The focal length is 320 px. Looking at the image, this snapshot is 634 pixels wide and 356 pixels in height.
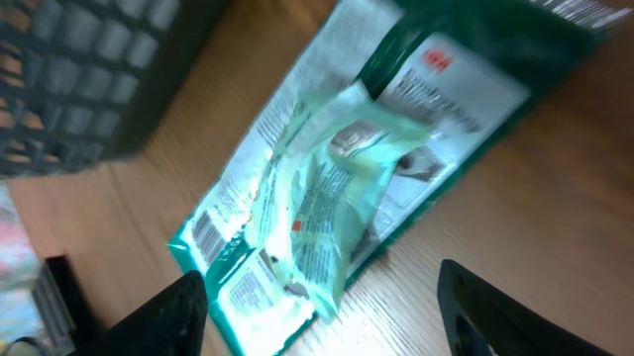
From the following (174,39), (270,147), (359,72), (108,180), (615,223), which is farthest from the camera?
(108,180)

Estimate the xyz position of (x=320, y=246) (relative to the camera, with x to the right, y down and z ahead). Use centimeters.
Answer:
(0.4, 3.9, 17.9)

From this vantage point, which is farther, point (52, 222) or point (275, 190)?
point (52, 222)

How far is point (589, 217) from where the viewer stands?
0.153 metres

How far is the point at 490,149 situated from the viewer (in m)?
0.174

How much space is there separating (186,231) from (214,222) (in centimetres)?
3.7

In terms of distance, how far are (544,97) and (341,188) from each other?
0.114 metres

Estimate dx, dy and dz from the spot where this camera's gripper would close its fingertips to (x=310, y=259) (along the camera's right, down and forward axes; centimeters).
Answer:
(-0.2, 1.1, 8.2)

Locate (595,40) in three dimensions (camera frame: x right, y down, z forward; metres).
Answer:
(0.135, -0.066, 0.153)

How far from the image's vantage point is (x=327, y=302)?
176 mm

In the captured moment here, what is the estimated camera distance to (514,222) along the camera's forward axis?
16.8cm

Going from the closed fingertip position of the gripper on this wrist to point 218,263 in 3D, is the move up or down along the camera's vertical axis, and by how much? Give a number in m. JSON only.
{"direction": "down", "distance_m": 0.033}

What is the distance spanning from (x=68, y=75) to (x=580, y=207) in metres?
0.315

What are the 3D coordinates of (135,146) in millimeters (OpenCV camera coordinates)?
(-177, -29, 316)

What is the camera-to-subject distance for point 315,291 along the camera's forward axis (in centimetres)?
17.6

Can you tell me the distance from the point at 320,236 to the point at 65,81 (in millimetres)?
205

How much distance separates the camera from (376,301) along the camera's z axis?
0.666 feet

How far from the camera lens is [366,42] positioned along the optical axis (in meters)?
0.201

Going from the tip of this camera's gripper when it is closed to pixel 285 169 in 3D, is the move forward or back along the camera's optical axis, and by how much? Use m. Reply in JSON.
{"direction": "forward", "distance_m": 0.073}

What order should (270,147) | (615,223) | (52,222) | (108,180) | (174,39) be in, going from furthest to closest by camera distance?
(52,222), (108,180), (174,39), (270,147), (615,223)

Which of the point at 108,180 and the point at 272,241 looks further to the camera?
the point at 108,180

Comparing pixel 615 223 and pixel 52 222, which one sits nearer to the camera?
pixel 615 223

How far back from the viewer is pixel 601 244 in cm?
15.0

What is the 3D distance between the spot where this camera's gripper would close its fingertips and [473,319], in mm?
45

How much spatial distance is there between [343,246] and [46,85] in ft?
0.727

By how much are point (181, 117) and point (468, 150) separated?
0.811 ft

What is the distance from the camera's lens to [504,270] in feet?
0.555
